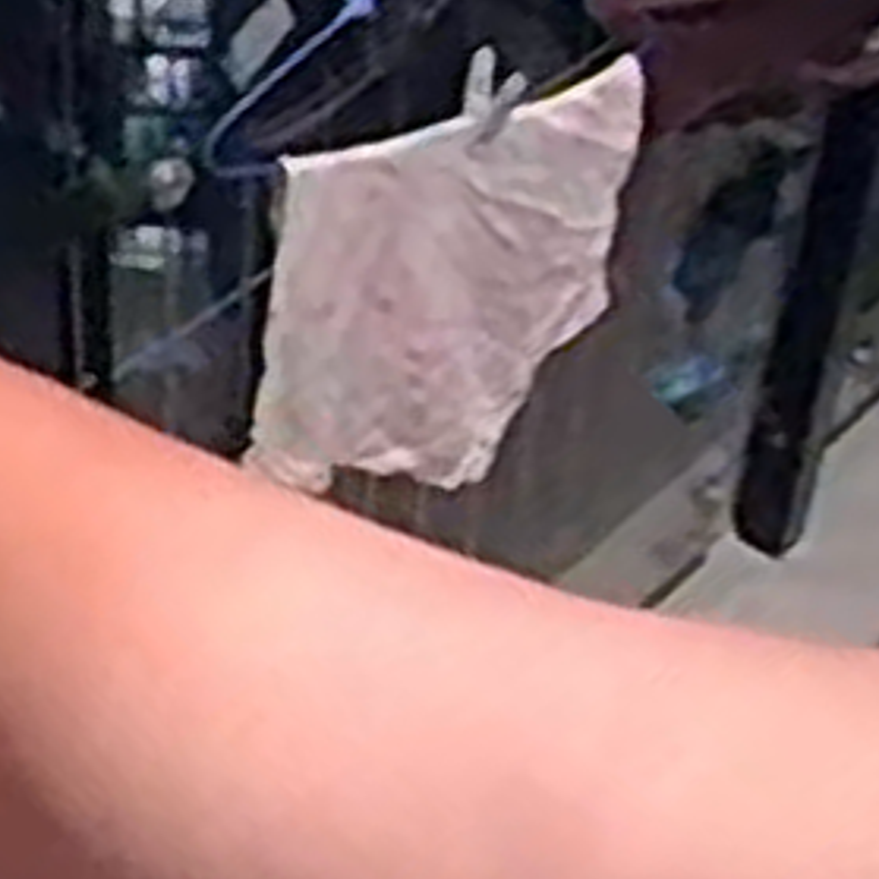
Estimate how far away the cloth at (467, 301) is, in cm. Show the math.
Opposite edges: (478, 52), (476, 483)
Real size ≈ 23.5 cm
Size in pixels = √((478 − 476)² + (483 − 52)²) = 431 px
Focal length ≈ 2260 px
Distance = focal length × real size / size in pixels = 2260 × 23.5 / 431 = 123.2 cm
